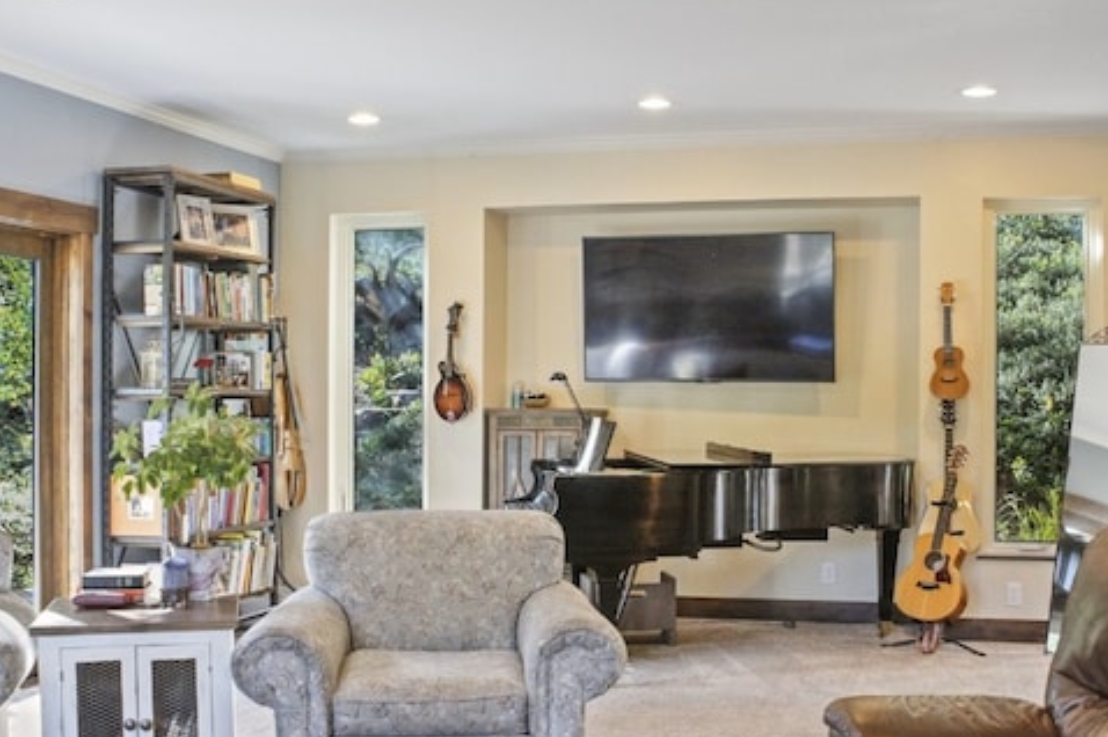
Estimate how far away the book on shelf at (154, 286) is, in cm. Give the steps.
Opposite edges: (153, 263), (153, 316)
Real span ~ 23.9 cm
Span in the image = 316 - 263 = 53 px
Focal length ~ 1340 px
Depth = focal length * real span / span in the image = 1340 * 23.9 / 53 = 604.3 cm
